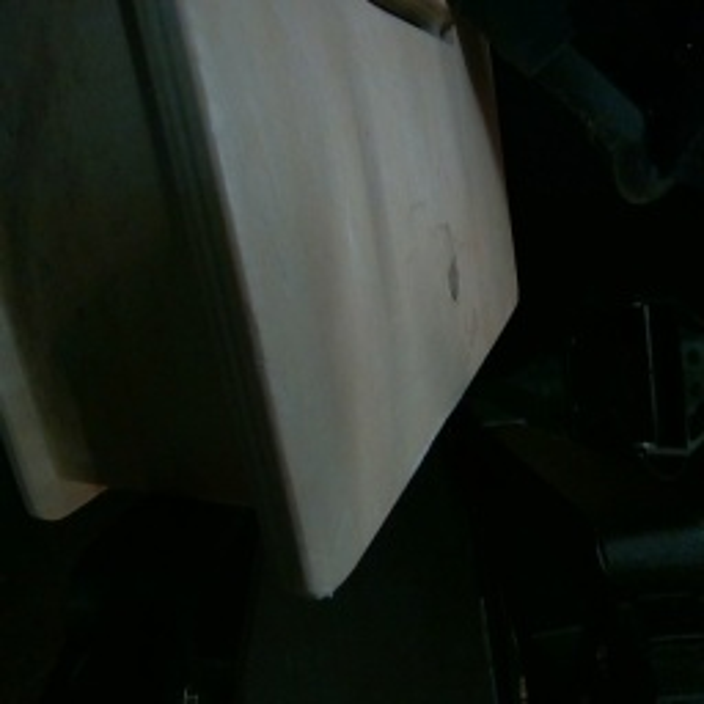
Q1. Report the depth value at point [226, 675].
A1. 9.7 cm.

Q2. What's the z-distance of point [617, 543] from the camera?
A2. 7.1 cm.

Q3. Is the separation between point [620, 556] and the camera under 5 cm? Write 1 for yes and 0 for no.
A3. 0

